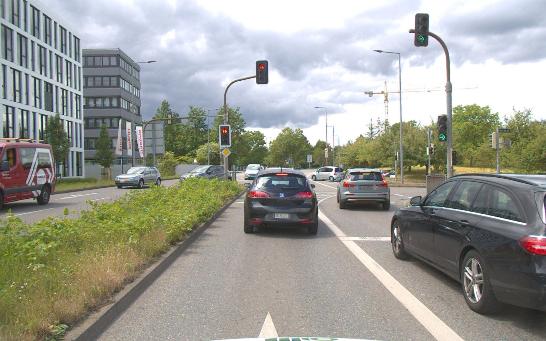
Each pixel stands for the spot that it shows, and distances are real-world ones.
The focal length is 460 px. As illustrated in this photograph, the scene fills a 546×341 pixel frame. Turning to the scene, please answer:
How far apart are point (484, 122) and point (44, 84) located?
59.0m

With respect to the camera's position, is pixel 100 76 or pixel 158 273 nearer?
pixel 158 273

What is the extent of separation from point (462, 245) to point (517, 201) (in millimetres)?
898

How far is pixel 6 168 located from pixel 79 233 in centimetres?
1085

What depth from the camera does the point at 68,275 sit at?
5.13 metres

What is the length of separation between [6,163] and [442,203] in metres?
14.7

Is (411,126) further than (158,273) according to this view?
Yes

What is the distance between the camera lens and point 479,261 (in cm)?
503

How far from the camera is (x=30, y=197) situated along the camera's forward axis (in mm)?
17081

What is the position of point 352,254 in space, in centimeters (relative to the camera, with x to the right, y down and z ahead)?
(135, 149, 828)

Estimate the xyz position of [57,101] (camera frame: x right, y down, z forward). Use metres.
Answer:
(-25.52, -7.34, 53.14)

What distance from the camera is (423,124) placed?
54366 mm

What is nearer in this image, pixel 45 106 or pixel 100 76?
pixel 45 106

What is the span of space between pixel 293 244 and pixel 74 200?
48.5 ft

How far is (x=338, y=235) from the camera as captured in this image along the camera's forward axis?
10513mm

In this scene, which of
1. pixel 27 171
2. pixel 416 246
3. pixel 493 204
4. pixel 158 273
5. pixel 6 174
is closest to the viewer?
pixel 493 204

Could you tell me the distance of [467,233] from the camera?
5.34m

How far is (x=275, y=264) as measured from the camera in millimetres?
7434

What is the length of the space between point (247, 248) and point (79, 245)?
312 centimetres

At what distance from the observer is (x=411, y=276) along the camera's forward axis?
6609 mm

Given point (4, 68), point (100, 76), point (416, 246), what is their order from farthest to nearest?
point (100, 76) > point (4, 68) > point (416, 246)

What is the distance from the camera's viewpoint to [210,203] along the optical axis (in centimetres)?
1162

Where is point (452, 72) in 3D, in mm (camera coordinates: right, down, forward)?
(5752, -2990, 15095)
